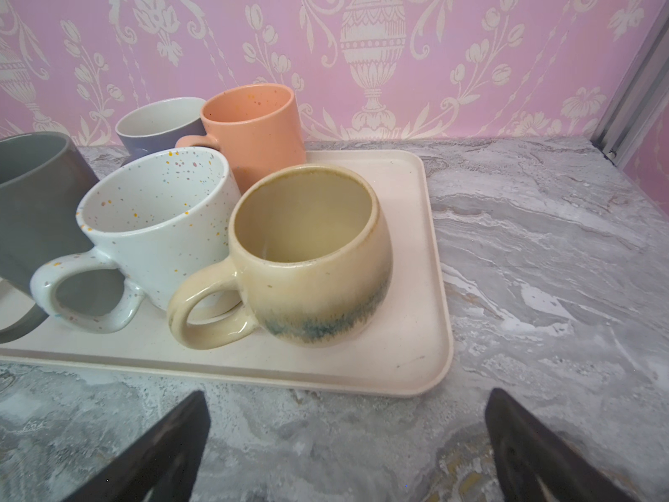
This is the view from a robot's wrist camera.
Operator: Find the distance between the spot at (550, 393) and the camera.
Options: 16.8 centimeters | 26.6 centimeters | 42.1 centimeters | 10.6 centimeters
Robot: 16.8 centimeters
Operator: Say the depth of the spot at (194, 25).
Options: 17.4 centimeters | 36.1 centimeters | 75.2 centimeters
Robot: 36.1 centimeters
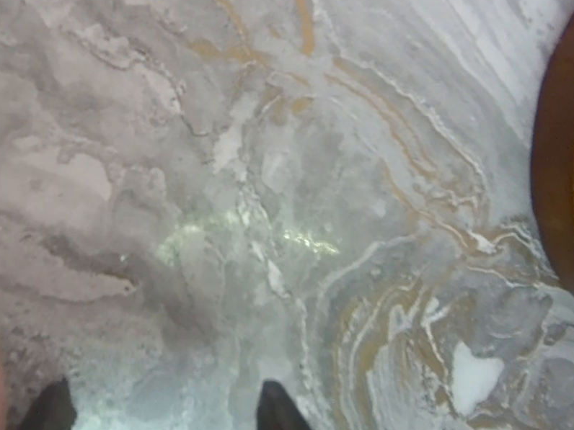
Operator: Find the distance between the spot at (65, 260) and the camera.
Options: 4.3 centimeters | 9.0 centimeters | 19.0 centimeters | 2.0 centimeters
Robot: 9.0 centimeters
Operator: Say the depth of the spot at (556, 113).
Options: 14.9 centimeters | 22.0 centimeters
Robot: 14.9 centimeters
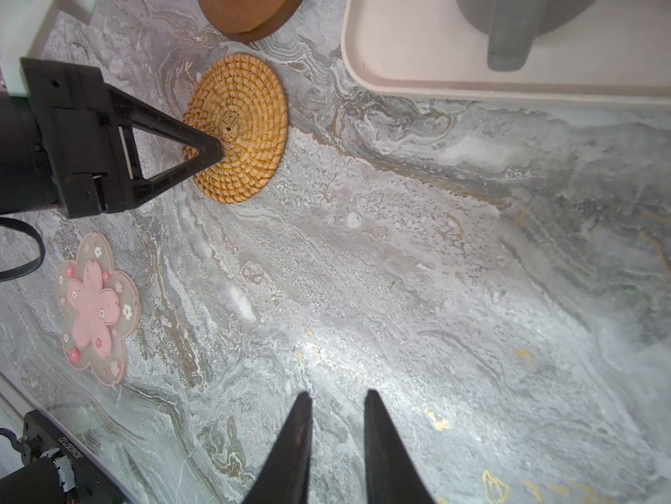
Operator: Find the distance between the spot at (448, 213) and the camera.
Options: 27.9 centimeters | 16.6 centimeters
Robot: 16.6 centimeters
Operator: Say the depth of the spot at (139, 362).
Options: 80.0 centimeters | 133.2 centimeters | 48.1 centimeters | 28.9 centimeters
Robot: 28.9 centimeters
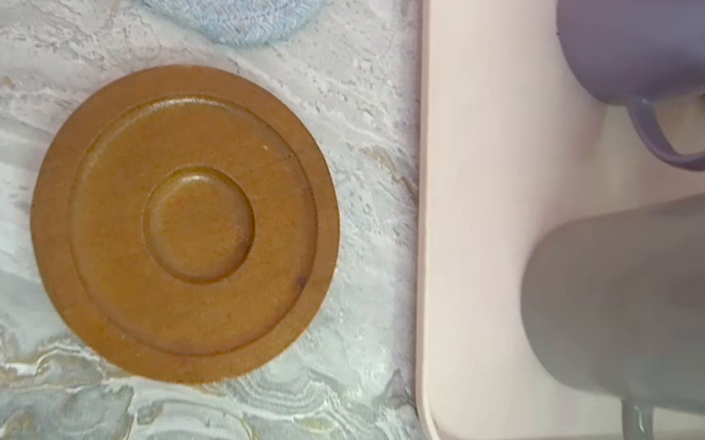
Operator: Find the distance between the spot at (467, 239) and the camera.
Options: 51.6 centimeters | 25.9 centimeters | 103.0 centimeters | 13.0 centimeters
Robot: 25.9 centimeters
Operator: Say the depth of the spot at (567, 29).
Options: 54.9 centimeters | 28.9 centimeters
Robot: 28.9 centimeters
